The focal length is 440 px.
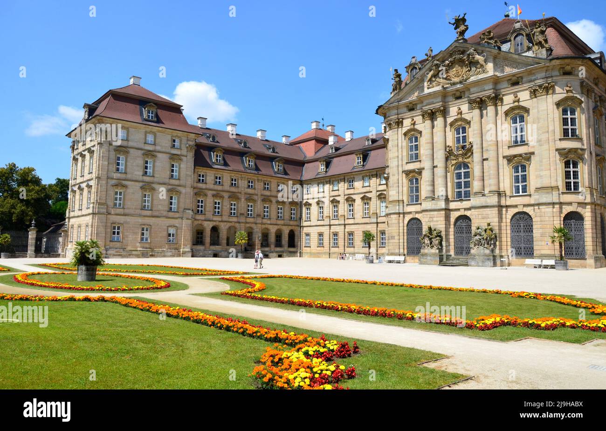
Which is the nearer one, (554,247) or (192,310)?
(192,310)

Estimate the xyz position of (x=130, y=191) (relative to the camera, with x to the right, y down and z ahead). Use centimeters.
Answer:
(-2164, -302, 5500)

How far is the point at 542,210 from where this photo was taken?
38094mm

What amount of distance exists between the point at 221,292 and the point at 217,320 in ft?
24.3

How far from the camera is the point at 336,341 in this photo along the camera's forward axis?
327 inches

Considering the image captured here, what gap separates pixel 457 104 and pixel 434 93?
269 centimetres

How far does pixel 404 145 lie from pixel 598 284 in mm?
28788

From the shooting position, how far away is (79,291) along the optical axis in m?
16.9

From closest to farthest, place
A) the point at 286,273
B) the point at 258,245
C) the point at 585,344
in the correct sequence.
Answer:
the point at 585,344
the point at 286,273
the point at 258,245

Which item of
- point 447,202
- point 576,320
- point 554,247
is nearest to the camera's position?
point 576,320

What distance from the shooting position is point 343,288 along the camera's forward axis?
786 inches

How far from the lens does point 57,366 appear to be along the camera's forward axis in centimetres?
657

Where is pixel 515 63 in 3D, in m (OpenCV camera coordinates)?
(19.70, -14.12, 40.62)

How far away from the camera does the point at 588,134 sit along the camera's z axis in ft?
125

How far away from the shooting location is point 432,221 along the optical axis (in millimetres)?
44281

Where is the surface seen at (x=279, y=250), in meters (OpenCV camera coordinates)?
(-3.65, 5.57, 69.25)

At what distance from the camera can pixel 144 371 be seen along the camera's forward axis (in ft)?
21.2

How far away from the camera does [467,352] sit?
8.23 m

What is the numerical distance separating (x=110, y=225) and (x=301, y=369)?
52.2 m

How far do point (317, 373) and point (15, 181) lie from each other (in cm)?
7445

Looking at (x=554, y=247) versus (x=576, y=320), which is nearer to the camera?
(x=576, y=320)

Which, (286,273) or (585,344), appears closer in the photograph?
(585,344)
